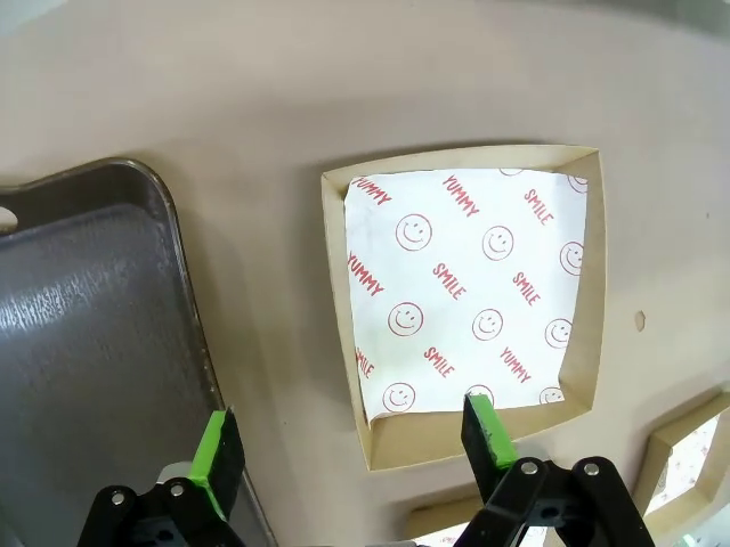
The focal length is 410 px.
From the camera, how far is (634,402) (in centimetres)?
24.9

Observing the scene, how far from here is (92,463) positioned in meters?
0.203

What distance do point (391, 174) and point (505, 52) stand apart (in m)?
0.093

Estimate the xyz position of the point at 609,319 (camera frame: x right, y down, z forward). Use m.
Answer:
(0.159, 0.024, 0.228)

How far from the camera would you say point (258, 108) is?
177 millimetres

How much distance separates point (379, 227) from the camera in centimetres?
19.5

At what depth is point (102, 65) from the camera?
0.160m

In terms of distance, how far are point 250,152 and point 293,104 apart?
3.0cm

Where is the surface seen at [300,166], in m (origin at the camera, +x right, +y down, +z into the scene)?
(-0.026, -0.053, 0.185)

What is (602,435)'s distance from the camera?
251 millimetres

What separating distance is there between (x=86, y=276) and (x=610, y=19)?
33.5 centimetres

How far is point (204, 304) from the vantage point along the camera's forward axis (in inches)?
7.64

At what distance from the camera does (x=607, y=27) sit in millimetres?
185

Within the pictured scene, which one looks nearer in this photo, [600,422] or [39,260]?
[39,260]

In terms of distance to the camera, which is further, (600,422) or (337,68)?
(600,422)

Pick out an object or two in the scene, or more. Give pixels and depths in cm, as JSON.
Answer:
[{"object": "empty carton", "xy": [465, 299], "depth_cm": 20.8}]

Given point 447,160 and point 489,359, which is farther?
point 489,359

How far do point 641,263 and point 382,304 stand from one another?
0.564 feet
